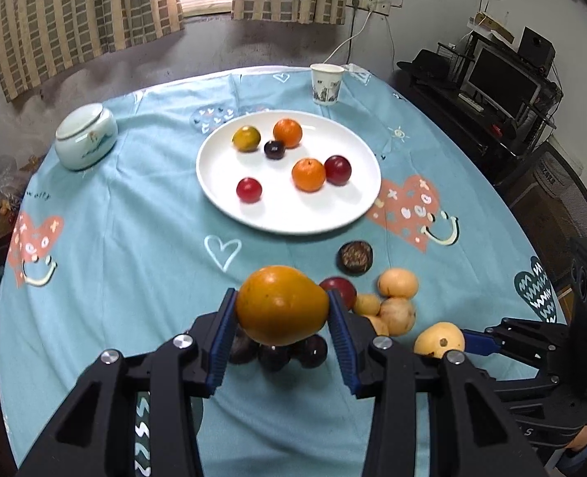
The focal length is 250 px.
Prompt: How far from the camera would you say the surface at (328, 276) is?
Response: Roughly 27.4 cm from the viewpoint.

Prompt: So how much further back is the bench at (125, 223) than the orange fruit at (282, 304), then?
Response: The bench at (125, 223) is 18.1 cm farther back.

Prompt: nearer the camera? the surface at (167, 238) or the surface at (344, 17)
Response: The surface at (167, 238) is closer to the camera.

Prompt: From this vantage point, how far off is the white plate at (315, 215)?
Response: 31.2 cm, roughly.

